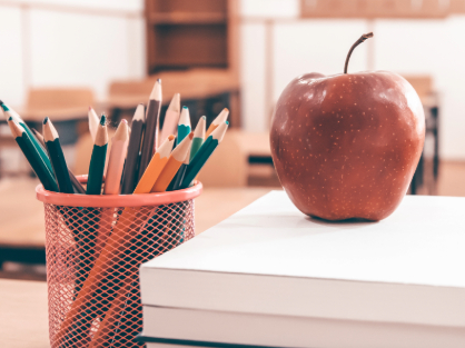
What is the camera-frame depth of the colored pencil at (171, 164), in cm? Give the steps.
Edge pixels: (191, 138), (150, 191)
Actual span parallel to the image plane ≈ 4.3 cm
Span in the image = √((191 - 150)² + (191 - 138)²) = 67 px
Focal length ≈ 840 px
Distance from the camera = focal length · actual span / span in the image = 840 · 4.3 / 67 = 53.9 cm
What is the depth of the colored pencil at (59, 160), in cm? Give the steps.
Edge pixels: (45, 117), (82, 193)
Actual span parallel to the image plane ≈ 5.4 cm
Span in the image = √((82 - 45)² + (193 - 117)²) = 85 px
Distance from the camera = focal length · actual span / span in the image = 840 · 5.4 / 85 = 53.4 cm
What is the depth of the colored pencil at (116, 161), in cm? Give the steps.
Edge pixels: (122, 119), (110, 195)
Actual span parallel to the image plane ≈ 4.9 cm
Span in the image = √((122 - 110)² + (195 - 119)²) = 77 px
Distance from the camera = focal length · actual span / span in the image = 840 · 4.9 / 77 = 53.5 cm
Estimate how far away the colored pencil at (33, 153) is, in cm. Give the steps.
Edge pixels: (9, 117), (55, 191)
Actual span parallel to the image plane ≈ 5.6 cm
Span in the image = √((55 - 9)² + (191 - 117)²) = 87 px
Distance from the camera = focal length · actual span / span in the image = 840 · 5.6 / 87 = 54.1 cm
